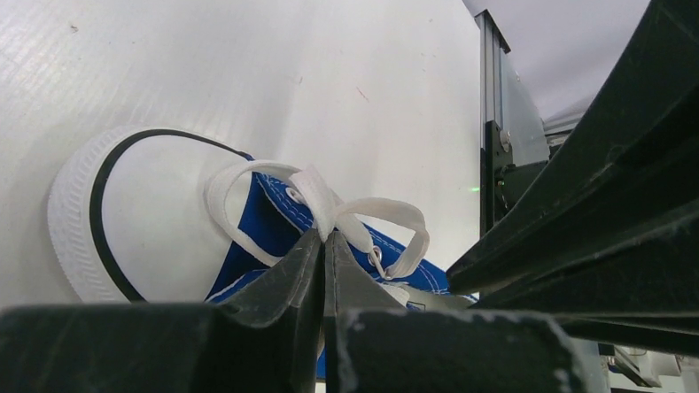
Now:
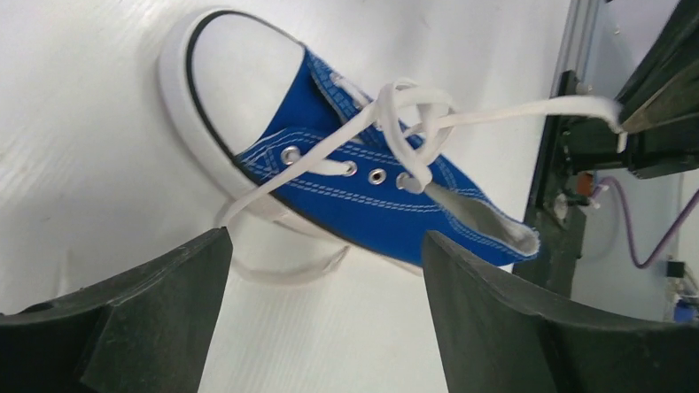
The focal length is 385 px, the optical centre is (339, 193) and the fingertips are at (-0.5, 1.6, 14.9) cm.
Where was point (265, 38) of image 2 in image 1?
[203, 161]
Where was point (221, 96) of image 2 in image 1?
[148, 256]
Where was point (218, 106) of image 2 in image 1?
[144, 271]
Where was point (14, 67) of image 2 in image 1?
out of view
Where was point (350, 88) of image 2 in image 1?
[312, 202]
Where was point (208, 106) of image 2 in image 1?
[130, 274]
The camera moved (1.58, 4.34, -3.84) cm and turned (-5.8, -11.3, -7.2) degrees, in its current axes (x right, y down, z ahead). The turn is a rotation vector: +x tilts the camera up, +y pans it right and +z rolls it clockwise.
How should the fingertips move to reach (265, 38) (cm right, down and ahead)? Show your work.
Match in image 1: (203, 161)
Lens distortion: small
Without the rotation = (203, 161) rotated by (5.8, 11.3, 7.2) degrees = (290, 112)
Parallax in y = 112 − 38 = 74 px
Pixels from centre = 112 − 193 = -81 px
Depth = (focal length × move down − pixels from centre × move ahead) ÷ parallax = (385 × 4.34 − (-81) × (-3.84)) ÷ 74 = (1670.9 − 311.04) ÷ 74 = 1359.86 ÷ 74 = 18.4 cm
Right of the camera = (x − centre x) × depth ÷ focal length = (265 − 339) × 18.4 ÷ 385 = -3.5 cm
Down from the camera = (y − centre y) × depth ÷ focal length = (38 − 193) × 18.4 ÷ 385 = -7.4 cm
From the fingertips = (right, down, depth) − fingertips = (-3.5, -7.4, 18.4) − (-0.5, 1.6, 14.9) = (-3.0, -9.0, 3.5) cm
Would the fingertips close on that exact spot? no
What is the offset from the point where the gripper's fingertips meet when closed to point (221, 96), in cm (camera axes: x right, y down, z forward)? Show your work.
Match in image 1: (148, 256)
Lens distortion: small
Without the rotation = (148, 256) rotated by (5.8, 11.3, 7.2) degrees = (233, 196)
Parallax in y = 196 − 96 = 100 px
Pixels from centre = 196 − 193 = 3 px
Depth = (focal length × move down − pixels from centre × move ahead) ÷ parallax = (385 × 4.34 − 3 × (-3.84)) ÷ 100 = (1670.9 − (-11.52)) ÷ 100 = 1682.42 ÷ 100 = 16.8 cm
Right of the camera = (x − centre x) × depth ÷ focal length = (221 − 339) × 16.8 ÷ 385 = -5.1 cm
Down from the camera = (y − centre y) × depth ÷ focal length = (96 − 193) × 16.8 ÷ 385 = -4.2 cm
From the fingertips = (right, down, depth) − fingertips = (-5.1, -4.2, 16.8) − (-0.5, 1.6, 14.9) = (-4.6, -5.8, 1.9) cm
Would the fingertips close on that exact spot? no
